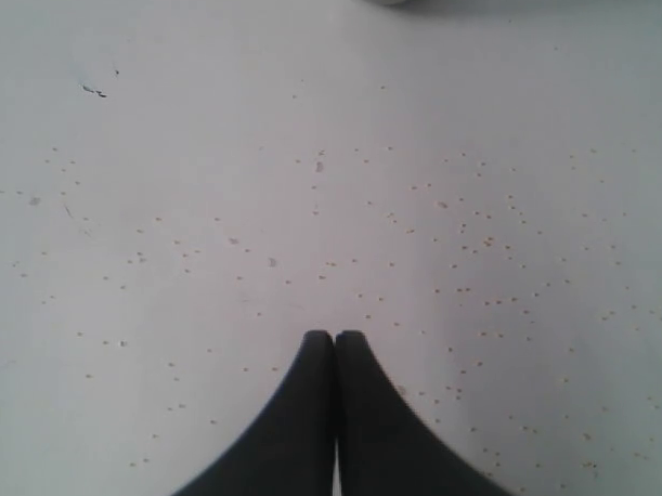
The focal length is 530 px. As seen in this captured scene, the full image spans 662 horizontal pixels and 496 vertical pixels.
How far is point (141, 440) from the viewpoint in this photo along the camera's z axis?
0.255 meters

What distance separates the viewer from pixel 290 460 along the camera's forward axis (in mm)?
70

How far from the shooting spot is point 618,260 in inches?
11.58

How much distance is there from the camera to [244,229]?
28.2 cm

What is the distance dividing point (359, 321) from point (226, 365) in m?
0.070

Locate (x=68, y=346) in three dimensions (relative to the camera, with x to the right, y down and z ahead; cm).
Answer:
(-12.7, 4.7, 26.2)

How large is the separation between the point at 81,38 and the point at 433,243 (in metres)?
0.229

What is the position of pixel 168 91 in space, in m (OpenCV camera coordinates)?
(-0.091, -0.088, 0.297)

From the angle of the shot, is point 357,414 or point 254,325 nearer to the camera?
point 357,414

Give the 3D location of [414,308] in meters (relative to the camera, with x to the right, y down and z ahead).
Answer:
(0.043, 0.031, 0.280)

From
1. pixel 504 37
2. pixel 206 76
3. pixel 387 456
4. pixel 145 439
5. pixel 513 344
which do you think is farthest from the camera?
pixel 504 37

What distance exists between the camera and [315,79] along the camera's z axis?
306 millimetres

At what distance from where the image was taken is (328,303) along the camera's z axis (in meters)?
0.277

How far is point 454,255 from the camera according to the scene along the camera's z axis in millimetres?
288

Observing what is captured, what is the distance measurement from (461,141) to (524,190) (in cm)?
4.5

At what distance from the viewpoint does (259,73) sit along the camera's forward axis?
0.997 feet

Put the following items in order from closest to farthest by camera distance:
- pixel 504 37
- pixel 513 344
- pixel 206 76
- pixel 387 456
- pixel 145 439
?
pixel 387 456, pixel 145 439, pixel 513 344, pixel 206 76, pixel 504 37

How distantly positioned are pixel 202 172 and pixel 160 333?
0.087 meters

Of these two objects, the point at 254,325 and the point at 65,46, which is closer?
the point at 254,325

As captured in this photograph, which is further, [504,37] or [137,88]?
[504,37]

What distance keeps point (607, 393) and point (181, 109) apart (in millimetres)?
270

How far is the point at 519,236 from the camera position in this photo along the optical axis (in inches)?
11.55

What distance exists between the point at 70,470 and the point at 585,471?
0.800ft
